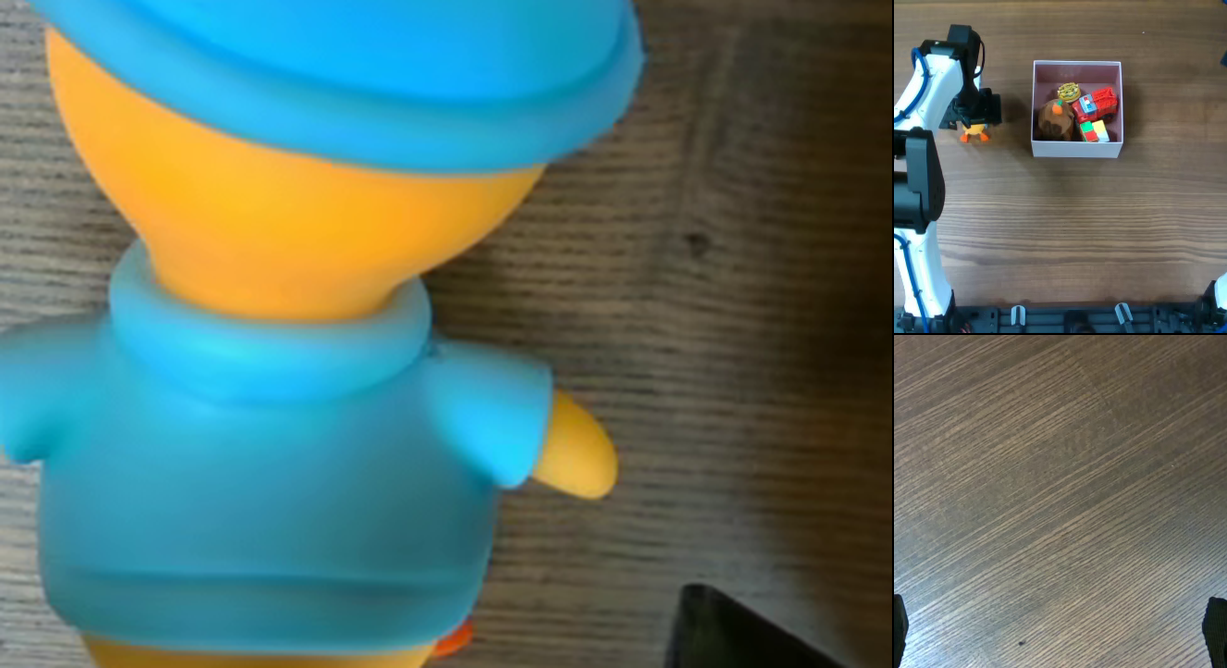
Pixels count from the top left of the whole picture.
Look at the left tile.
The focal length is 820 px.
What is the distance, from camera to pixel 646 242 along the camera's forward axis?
0.11 m

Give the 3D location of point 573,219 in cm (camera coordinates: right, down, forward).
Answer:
(1.7, -1.5, 11.2)

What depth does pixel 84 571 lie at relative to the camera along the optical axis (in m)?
0.07

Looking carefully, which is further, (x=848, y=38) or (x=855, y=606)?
(x=855, y=606)

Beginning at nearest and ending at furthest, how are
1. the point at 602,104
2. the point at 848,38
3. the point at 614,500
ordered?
the point at 602,104 < the point at 848,38 < the point at 614,500

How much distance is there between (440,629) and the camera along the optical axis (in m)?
0.08

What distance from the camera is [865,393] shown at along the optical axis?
0.421 ft

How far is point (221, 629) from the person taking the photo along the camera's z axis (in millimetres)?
73

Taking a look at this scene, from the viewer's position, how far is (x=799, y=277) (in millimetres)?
119

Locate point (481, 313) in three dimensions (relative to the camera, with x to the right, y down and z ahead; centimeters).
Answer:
(0.4, -0.3, 11.6)

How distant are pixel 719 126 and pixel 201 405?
0.243 feet

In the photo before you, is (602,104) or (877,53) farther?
(877,53)

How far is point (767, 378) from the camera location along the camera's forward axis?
126 millimetres

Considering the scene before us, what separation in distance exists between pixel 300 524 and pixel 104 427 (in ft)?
0.07

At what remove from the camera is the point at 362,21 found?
0.181ft
